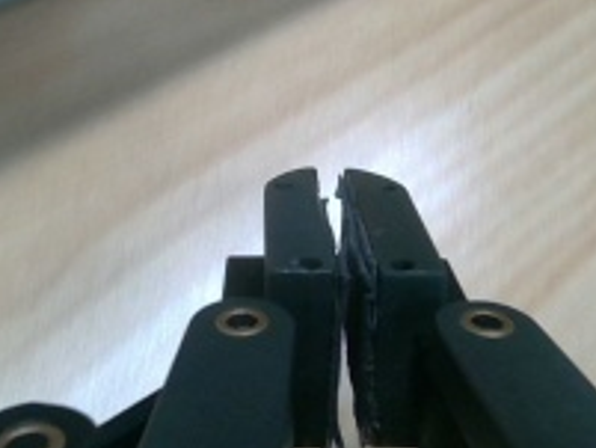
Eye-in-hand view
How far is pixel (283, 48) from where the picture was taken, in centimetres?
17.5 centimetres

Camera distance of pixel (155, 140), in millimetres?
154 millimetres

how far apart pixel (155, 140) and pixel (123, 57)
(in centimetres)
2.8 centimetres

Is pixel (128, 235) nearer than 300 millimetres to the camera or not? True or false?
true

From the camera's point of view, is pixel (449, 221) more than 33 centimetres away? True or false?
false

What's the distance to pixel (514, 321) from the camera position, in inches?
2.9 inches

